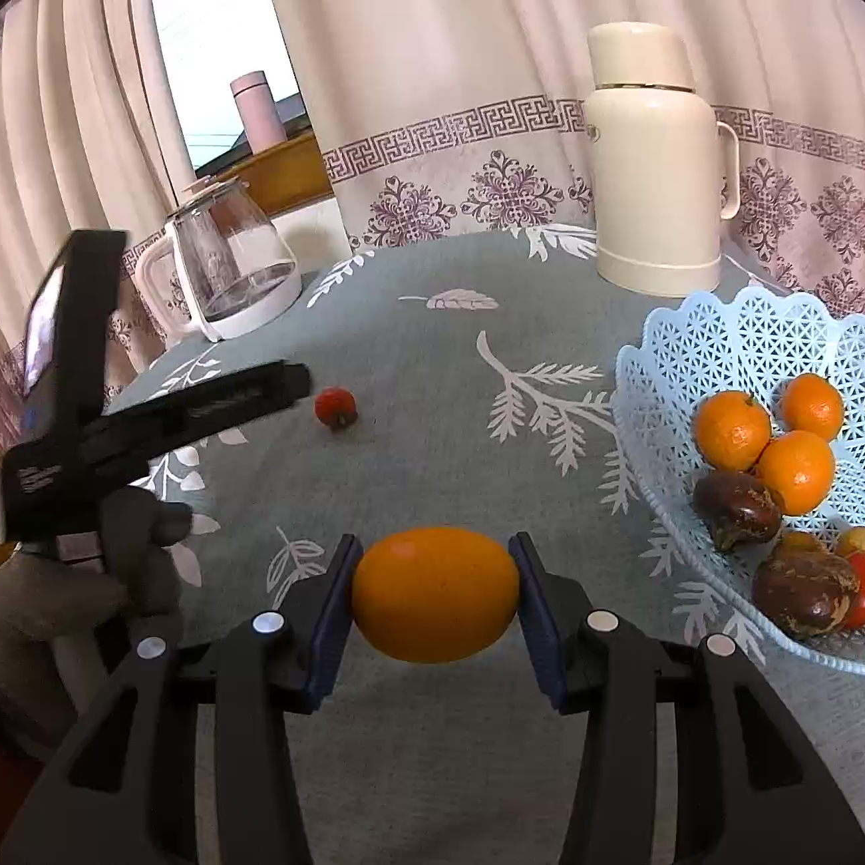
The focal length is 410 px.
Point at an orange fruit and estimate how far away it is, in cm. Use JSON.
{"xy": [436, 594], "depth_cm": 9.0}
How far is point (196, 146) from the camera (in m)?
0.573
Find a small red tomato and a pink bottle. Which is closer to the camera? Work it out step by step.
Small red tomato: at (335, 408), depth ≈ 25.5 cm
Pink bottle: at (257, 110), depth ≈ 46.6 cm
Compare the depths: 25.5 < 46.6
Closer to the camera: small red tomato
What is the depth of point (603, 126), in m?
0.235
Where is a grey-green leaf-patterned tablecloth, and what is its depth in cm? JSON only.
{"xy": [440, 413], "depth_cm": 24.7}
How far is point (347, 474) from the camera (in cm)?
22.8
